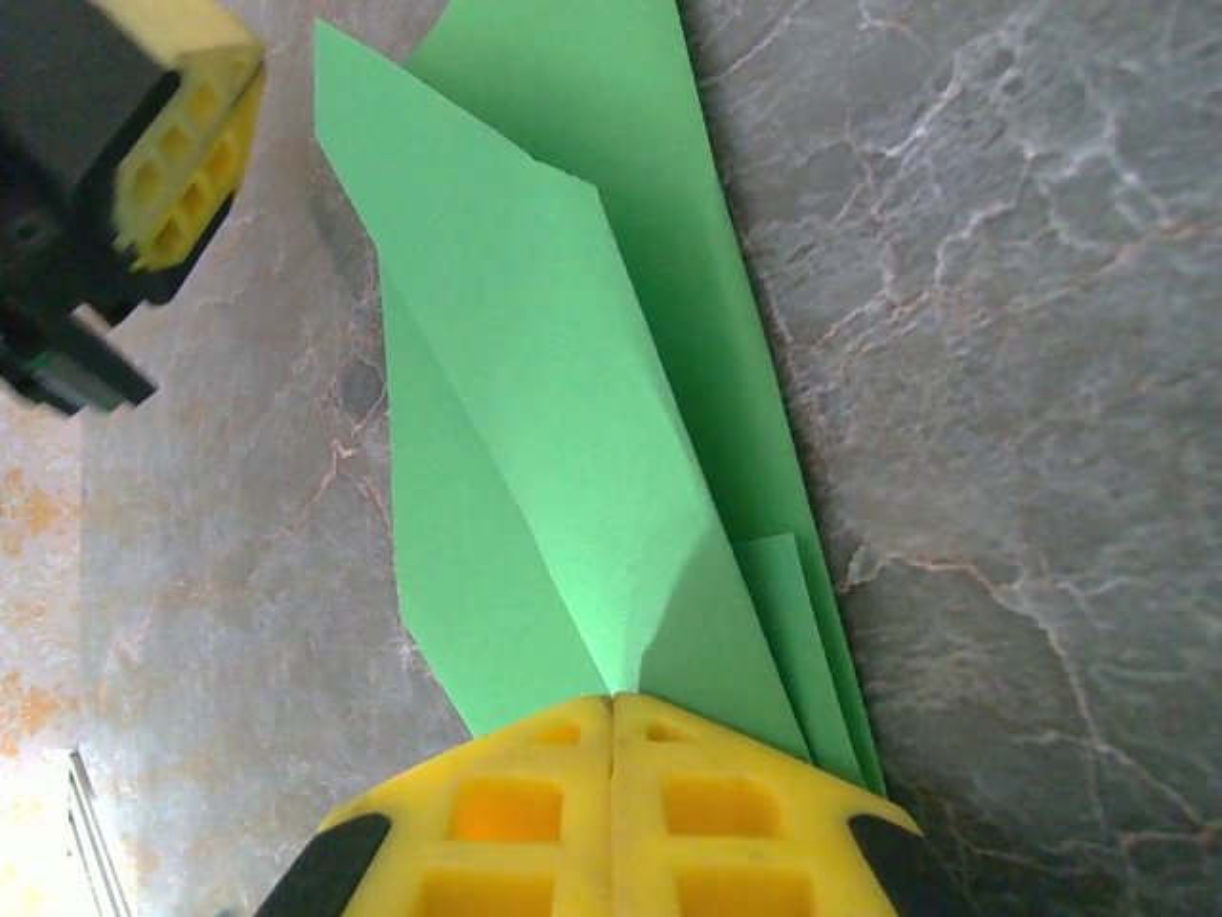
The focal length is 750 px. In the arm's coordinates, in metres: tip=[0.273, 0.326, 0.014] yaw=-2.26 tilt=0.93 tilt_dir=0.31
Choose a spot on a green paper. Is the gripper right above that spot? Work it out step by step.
Green paper: at (566, 558)
Going straight down, the gripper lands at: (657, 721)
Gap right in the image ≈ -0.017 m
Gap up in the image ≈ 0.020 m
Image right, in the arm's axes = (cos(yaw), sin(yaw)) = (cos(-2.26), sin(-2.26)) = (-0.636, -0.772)
Image up, in the arm's axes = (-sin(yaw), cos(yaw)) = (0.772, -0.636)
Move = gap right × image right + gap up × image up = -0.017 × (-0.636, -0.772) + 0.020 × (0.772, -0.636) = (0.026, 0.000) m
New position = tip + move = (0.273, 0.326) + (0.026, 0.000) = (0.299, 0.326) m
Distance to move = √(0.026² + 0.000²) = 0.026 m
Lined up (within 0.02 m)? 0.026 ≥ 0.02, so no
